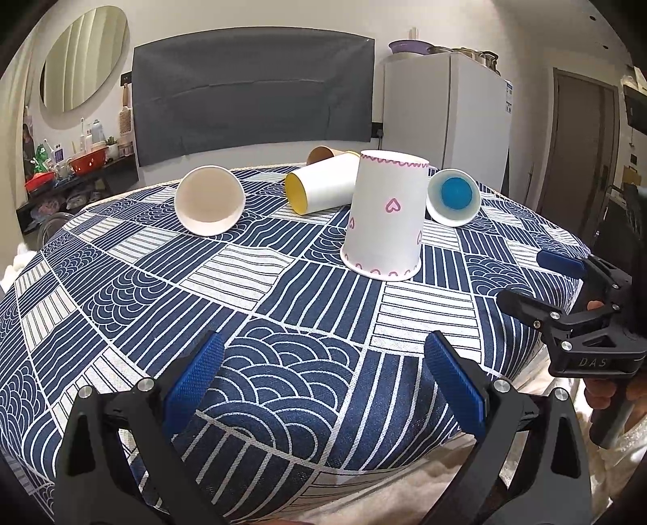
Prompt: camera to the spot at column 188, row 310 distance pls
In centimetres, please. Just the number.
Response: 15.2

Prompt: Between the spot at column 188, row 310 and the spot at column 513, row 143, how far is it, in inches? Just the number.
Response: 93.6

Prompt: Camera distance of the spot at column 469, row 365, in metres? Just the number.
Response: 0.079

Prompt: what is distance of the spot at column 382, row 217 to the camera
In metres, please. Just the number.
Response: 0.171

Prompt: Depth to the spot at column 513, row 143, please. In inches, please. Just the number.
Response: 56.9

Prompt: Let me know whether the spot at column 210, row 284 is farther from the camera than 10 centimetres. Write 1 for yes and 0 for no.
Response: 1

